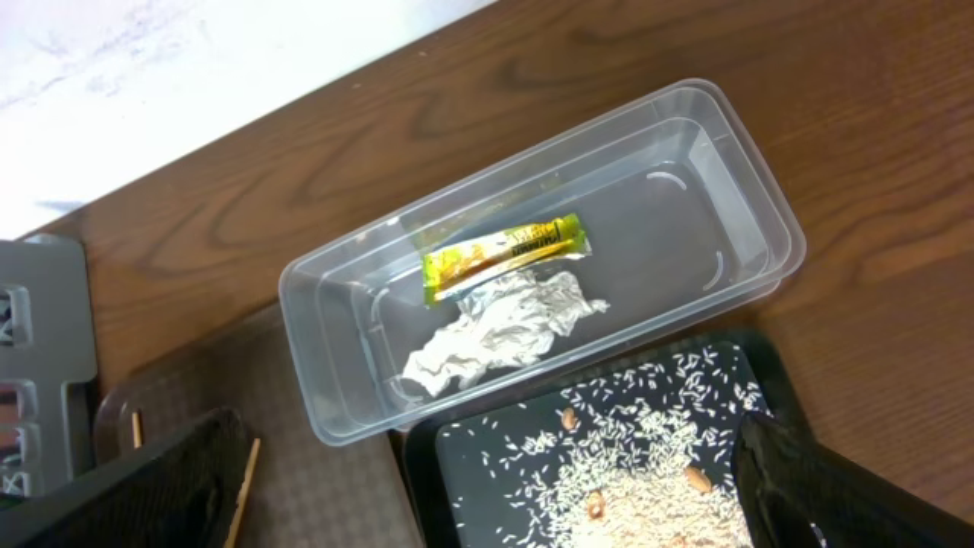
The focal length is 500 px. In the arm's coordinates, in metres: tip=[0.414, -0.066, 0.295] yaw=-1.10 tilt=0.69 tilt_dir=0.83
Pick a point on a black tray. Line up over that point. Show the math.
Black tray: pixel (522, 408)
Spot straight below the gripper: (592, 397)
Gap right in the image ≈ -0.054 m
Gap up in the image ≈ -0.009 m
Image right, in the arm's axes = (cos(yaw), sin(yaw)) = (cos(-1.10), sin(-1.10)) = (0.454, -0.891)
Image up, in the arm's axes = (-sin(yaw), cos(yaw)) = (0.891, 0.454)
Move = gap right × image right + gap up × image up = -0.054 × (0.454, -0.891) + (-0.009) × (0.891, 0.454) = (-0.033, 0.044) m
Goal = tip + move = (0.414, -0.066) + (-0.033, 0.044) = (0.381, -0.022) m
Length of the move = √((-0.033)² + 0.044²) = 0.055 m
Lined up before the move (within 0.02 m)? 0.055 ≥ 0.02, so no
